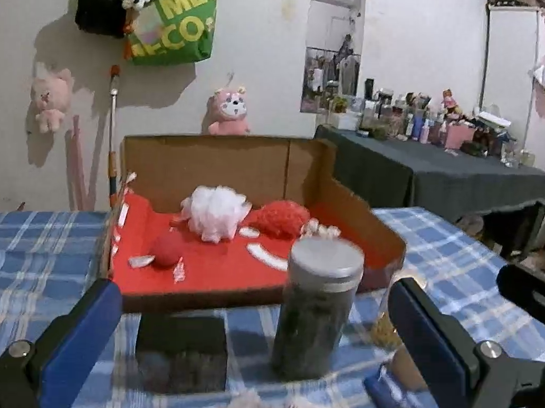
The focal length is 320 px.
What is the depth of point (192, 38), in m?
1.034
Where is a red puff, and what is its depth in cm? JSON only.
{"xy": [280, 218], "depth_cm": 49.6}
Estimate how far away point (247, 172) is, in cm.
56.2
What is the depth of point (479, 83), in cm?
167.5
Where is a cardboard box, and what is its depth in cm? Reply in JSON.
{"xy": [380, 239], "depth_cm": 42.1}
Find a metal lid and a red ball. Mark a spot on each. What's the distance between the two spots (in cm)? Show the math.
Metal lid: at (326, 258), depth ≈ 23.0 cm
Red ball: at (166, 251), depth ≈ 39.4 cm
Gap across the image ≈ 16.6 cm
Depth gap = 39.4 - 23.0 = 16.4 cm
Distance = sqrt(gap across the image^2 + depth gap^2) = sqrt(16.6^2 + 16.4^2) = 23.3 cm
